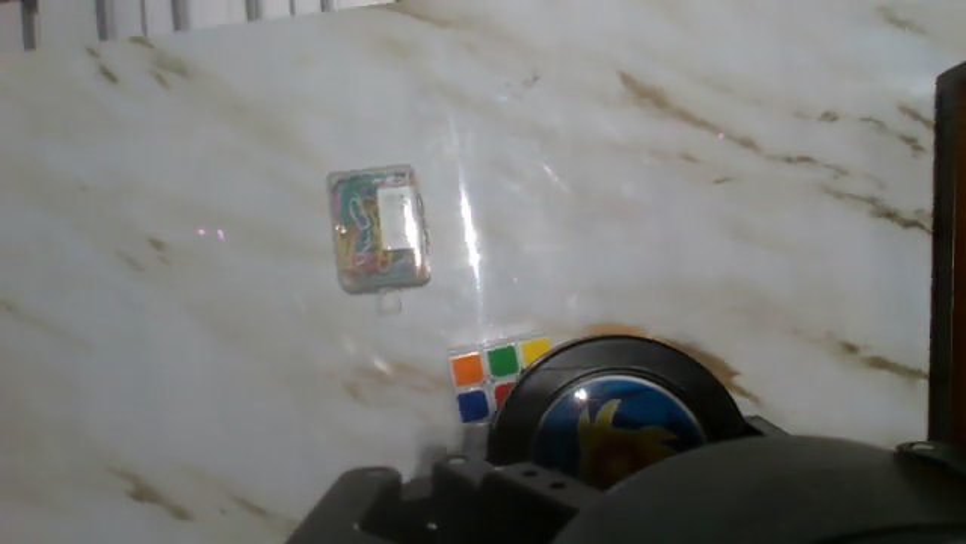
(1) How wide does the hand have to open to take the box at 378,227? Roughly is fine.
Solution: Somewhere near 5 cm.
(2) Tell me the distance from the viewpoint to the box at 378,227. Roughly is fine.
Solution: Its depth is about 40 cm.
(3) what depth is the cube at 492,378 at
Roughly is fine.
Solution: 36 cm, roughly.
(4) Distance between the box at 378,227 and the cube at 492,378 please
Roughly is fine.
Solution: It comes to 11 cm.
